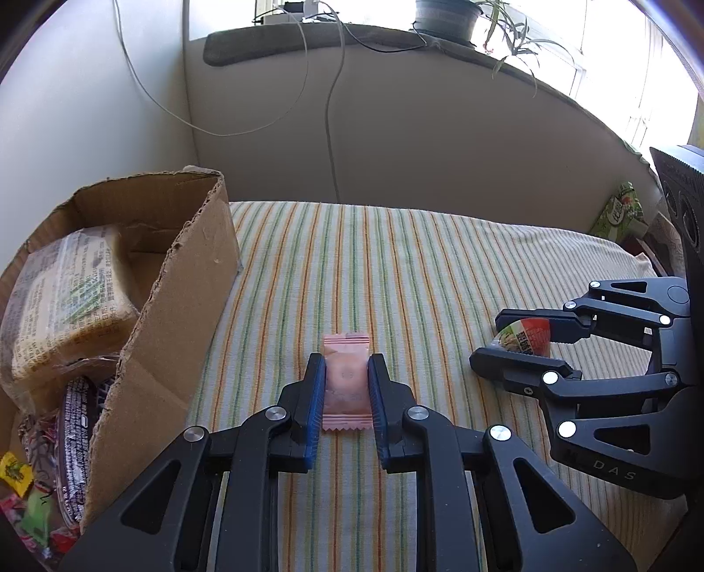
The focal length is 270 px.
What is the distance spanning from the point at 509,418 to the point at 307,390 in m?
0.106

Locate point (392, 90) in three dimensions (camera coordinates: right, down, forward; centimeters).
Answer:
(8.4, -36.6, 38.9)

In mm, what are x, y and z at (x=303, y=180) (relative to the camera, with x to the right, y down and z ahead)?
(-91, -235, 533)

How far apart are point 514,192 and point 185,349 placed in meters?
0.711

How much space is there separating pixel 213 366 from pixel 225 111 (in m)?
0.513

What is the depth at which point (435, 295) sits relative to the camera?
0.159m

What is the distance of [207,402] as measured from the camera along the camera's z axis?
0.107 metres

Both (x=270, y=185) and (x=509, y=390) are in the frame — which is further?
(x=270, y=185)

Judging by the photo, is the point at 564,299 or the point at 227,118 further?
the point at 227,118

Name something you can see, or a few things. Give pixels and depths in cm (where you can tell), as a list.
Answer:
- cardboard box (184, 282): 9.0 cm
- pink snack packet (346, 383): 11.6 cm
- green packet (621, 211)
- striped cloth (396, 264): 17.3 cm
- noodle pack (65, 299)
- pouch (528, 337): 11.5 cm

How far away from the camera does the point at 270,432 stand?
70mm

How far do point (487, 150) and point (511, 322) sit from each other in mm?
511

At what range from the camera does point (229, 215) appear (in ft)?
0.433

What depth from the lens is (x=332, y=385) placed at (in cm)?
11.5

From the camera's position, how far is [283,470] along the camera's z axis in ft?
0.214

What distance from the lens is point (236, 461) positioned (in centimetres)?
5.6

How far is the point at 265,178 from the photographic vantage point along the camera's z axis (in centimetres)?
52.6

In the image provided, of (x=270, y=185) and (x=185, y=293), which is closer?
(x=185, y=293)
